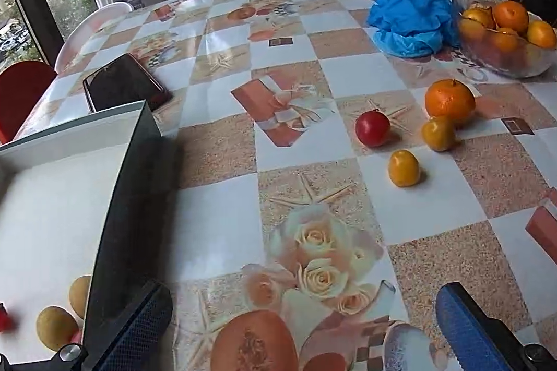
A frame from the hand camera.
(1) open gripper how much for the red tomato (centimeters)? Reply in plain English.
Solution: The red tomato: about 2.1 centimeters.
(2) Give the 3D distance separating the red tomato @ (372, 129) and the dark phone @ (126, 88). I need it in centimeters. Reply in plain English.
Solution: ~25.3 centimeters
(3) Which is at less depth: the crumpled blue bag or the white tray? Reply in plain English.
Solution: Going with the white tray.
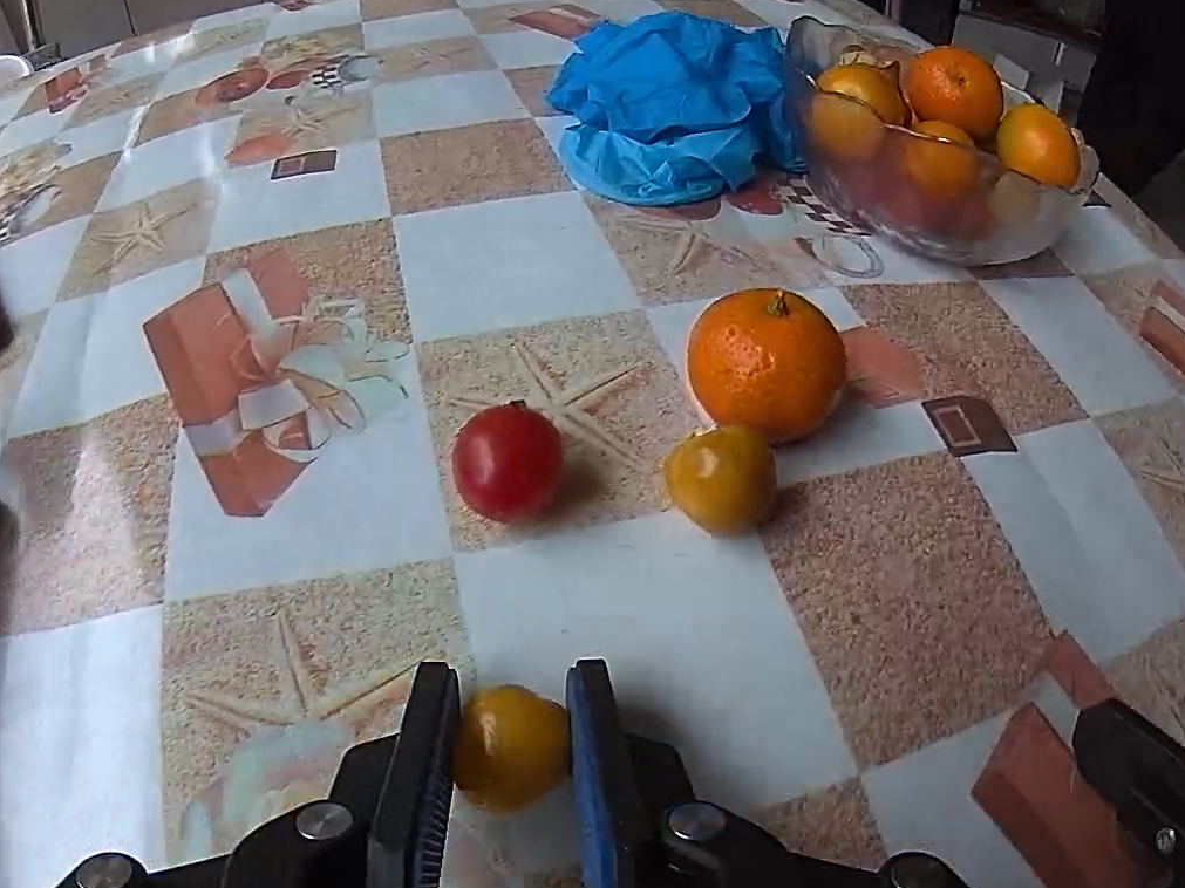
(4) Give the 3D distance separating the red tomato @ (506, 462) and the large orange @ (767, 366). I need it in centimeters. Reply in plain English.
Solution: ~5.8 centimeters
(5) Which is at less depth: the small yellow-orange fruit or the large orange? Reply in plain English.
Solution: Going with the small yellow-orange fruit.
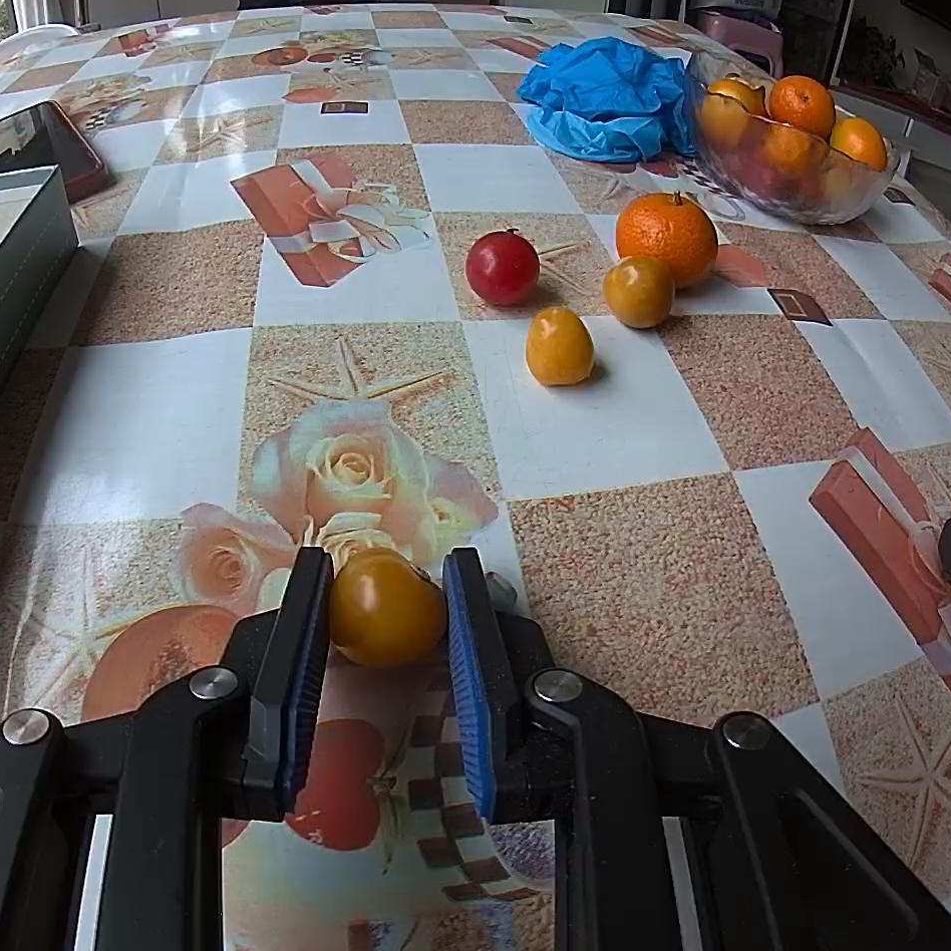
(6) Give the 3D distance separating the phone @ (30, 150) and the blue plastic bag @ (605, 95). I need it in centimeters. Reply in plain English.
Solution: ~30.4 centimeters
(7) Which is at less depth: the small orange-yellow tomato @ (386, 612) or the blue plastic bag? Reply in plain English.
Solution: Going with the small orange-yellow tomato.
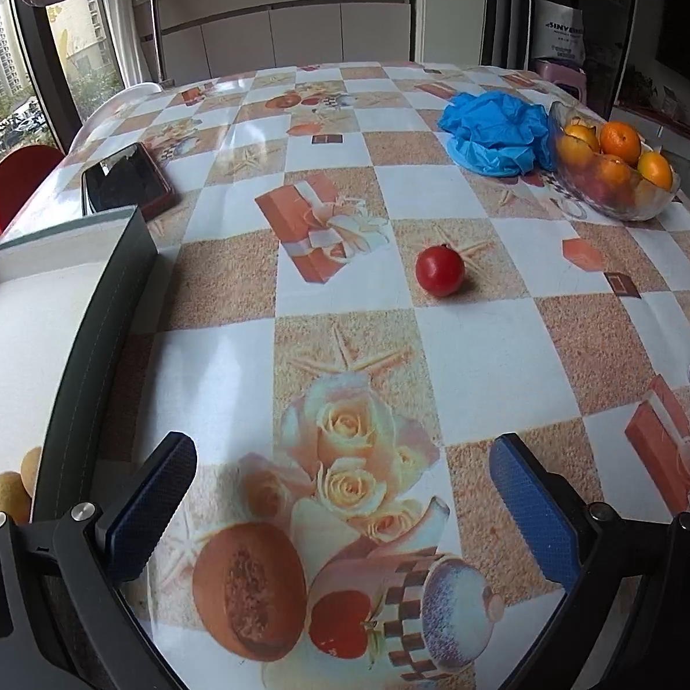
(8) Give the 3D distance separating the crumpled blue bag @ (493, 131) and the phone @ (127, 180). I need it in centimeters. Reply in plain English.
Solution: ~29.8 centimeters
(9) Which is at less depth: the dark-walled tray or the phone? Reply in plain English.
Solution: Going with the dark-walled tray.
